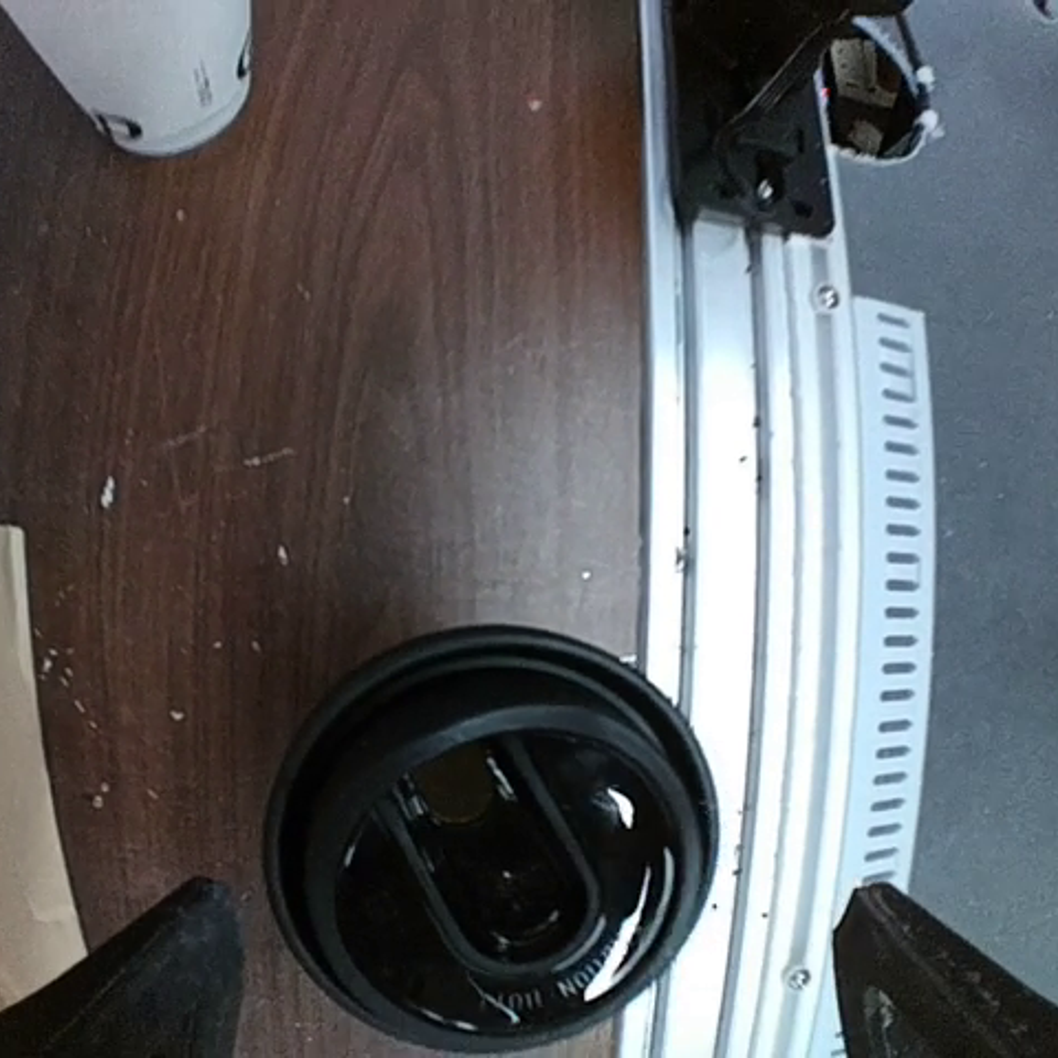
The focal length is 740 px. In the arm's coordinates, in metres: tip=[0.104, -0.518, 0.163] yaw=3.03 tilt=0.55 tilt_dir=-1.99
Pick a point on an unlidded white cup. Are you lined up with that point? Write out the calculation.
Unlidded white cup: at (153, 67)
Where the gripper would land: (507, 864)
Gap right in the image ≈ -0.104 m
Gap up in the image ≈ 0.204 m
Image right, in the arm's axes = (cos(yaw), sin(yaw)) = (cos(3.03), sin(3.03)) = (-0.994, 0.111)
Image up, in the arm's axes = (-sin(yaw), cos(yaw)) = (-0.111, -0.994)
Move = gap right · image right + gap up · image up = -0.104 · (-0.994, 0.111) + 0.204 · (-0.111, -0.994) = (0.081, -0.214) m
Goal = tip + move = (0.104, -0.518) + (0.081, -0.214) = (0.185, -0.732) m
Length of the move = √(0.081² + (-0.214)²) = 0.229 m
Lined up (within 0.02 m)? 0.229 ≥ 0.02, so no
